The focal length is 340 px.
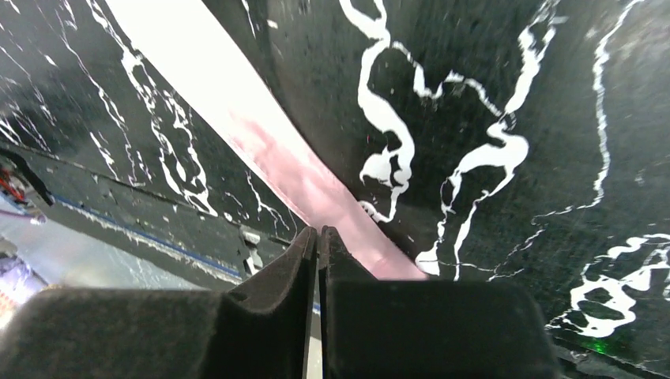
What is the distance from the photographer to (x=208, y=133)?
187mm

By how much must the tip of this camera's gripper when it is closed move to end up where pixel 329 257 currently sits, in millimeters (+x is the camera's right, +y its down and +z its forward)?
(6, 2, -44)

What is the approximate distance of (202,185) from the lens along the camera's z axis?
22.4 cm

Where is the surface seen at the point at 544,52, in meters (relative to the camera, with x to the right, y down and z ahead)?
(0.061, -0.041, 0.099)

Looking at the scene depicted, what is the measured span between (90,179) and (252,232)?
173mm

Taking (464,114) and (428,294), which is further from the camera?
(464,114)

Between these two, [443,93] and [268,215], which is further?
[268,215]

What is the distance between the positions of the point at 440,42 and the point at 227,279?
263 mm

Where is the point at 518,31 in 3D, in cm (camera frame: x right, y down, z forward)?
(5.3, -4.7, 9.8)

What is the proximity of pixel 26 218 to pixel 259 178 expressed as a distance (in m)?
0.48

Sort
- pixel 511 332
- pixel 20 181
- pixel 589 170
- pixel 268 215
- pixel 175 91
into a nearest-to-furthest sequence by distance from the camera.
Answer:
1. pixel 511 332
2. pixel 589 170
3. pixel 175 91
4. pixel 268 215
5. pixel 20 181

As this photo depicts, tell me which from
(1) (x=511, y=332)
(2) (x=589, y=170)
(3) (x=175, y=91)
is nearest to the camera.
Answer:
(1) (x=511, y=332)

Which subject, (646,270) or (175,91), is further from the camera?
(175,91)

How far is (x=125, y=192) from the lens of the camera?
28.4cm

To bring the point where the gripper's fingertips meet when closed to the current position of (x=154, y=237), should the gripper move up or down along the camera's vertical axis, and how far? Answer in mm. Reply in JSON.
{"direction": "down", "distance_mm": 24}

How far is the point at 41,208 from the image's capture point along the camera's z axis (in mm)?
406

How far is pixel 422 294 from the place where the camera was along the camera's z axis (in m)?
0.03

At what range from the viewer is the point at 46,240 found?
514 mm

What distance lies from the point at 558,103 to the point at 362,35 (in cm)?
6.7

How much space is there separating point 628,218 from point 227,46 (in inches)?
6.56

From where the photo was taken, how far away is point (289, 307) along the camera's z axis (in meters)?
0.08

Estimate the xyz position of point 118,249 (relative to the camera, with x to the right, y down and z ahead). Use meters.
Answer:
(-0.249, 0.064, 0.389)

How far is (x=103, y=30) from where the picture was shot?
0.556 feet

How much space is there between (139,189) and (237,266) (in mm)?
98

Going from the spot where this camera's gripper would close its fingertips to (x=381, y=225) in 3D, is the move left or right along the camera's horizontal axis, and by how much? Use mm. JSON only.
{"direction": "right", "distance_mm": 31}

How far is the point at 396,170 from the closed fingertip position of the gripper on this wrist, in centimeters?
4.4

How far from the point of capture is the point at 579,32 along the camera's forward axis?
0.09 m
